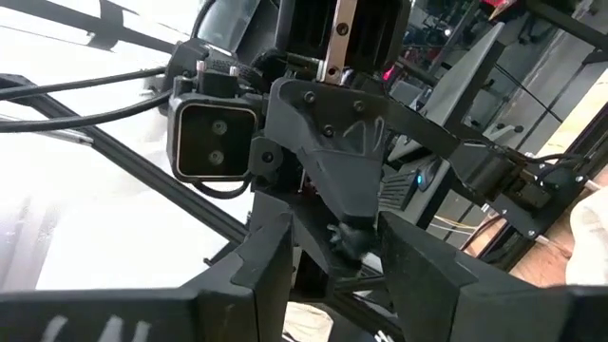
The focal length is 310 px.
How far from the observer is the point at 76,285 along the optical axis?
8.946 ft

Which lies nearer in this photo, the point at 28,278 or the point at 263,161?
the point at 263,161

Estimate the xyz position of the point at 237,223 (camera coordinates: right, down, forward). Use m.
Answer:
(-0.134, 0.096, 0.573)

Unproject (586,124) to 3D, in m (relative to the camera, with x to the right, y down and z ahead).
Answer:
(0.499, -0.085, 0.551)

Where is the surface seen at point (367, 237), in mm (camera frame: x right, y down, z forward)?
(21, 24, 112)

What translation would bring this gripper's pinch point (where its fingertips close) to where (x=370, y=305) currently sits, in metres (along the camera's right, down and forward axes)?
(0.112, 0.248, 0.506)

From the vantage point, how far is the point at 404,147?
130.1 cm

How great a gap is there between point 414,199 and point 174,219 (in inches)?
113.15

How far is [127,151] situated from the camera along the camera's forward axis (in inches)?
22.11

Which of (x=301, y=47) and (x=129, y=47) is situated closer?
(x=301, y=47)

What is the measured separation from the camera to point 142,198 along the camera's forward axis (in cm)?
330.4

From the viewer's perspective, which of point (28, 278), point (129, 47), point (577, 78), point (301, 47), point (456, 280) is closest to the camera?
point (456, 280)

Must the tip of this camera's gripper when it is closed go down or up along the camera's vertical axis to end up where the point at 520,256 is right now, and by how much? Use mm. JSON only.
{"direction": "down", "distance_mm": 122}

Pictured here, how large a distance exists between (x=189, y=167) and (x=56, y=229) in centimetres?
341.3

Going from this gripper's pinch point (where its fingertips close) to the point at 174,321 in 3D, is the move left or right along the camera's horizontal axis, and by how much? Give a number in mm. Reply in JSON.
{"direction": "left", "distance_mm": 26}

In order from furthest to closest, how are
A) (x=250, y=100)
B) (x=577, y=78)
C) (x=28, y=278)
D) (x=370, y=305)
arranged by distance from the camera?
(x=28, y=278) → (x=577, y=78) → (x=370, y=305) → (x=250, y=100)

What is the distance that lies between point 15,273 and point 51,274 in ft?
0.792

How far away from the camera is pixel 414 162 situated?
122.3 centimetres

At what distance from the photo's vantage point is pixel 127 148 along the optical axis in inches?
22.28

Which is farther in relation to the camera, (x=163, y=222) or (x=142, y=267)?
(x=163, y=222)

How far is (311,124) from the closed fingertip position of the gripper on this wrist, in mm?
57

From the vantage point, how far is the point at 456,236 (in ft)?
7.881

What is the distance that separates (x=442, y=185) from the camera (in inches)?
37.29

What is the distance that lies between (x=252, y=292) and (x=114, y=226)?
355.8cm

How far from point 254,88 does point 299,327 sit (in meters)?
1.695

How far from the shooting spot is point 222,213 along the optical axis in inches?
22.57

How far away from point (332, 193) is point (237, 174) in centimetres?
9.6
